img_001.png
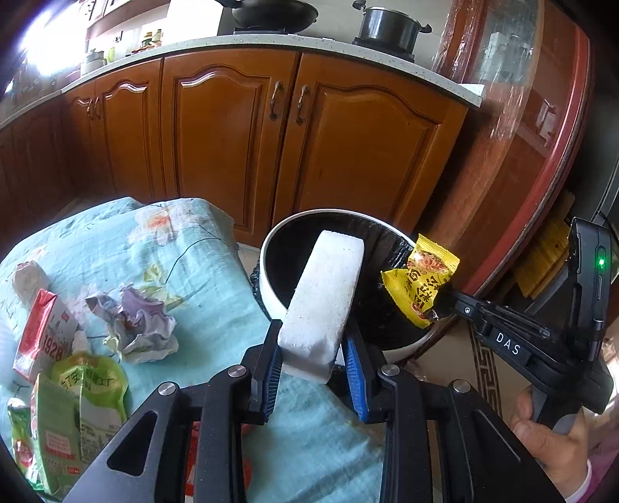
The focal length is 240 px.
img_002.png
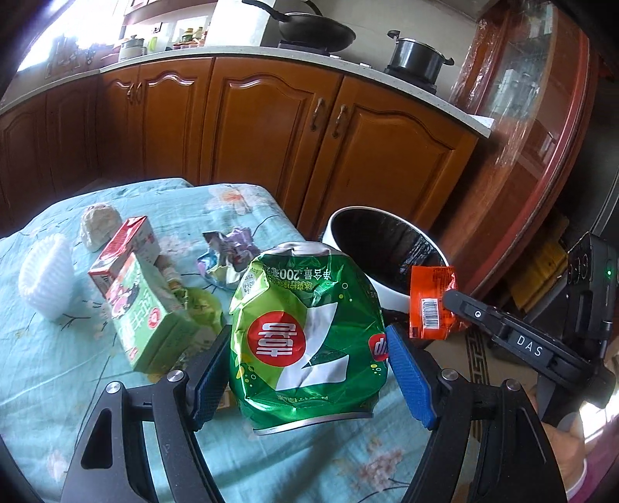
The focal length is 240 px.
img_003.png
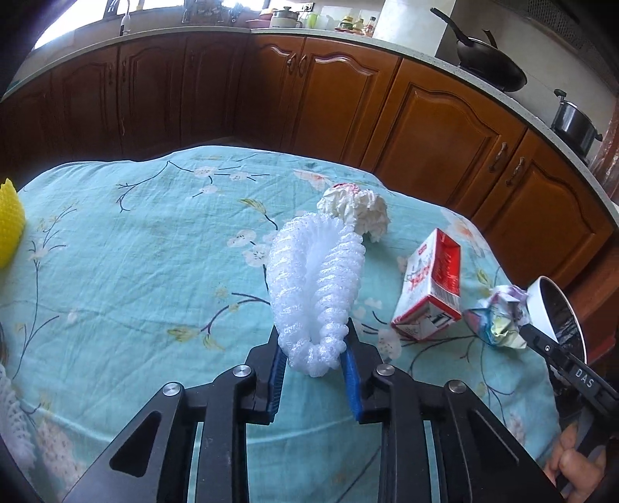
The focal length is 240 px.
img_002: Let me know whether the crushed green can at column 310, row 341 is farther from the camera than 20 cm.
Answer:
nope
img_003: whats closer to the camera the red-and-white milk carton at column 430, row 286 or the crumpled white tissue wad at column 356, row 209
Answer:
The red-and-white milk carton is closer to the camera.
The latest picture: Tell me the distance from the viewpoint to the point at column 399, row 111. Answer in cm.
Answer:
It's roughly 69.2 cm from the lens.
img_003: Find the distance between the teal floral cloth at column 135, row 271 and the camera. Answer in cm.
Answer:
About 16.8 cm from the camera.
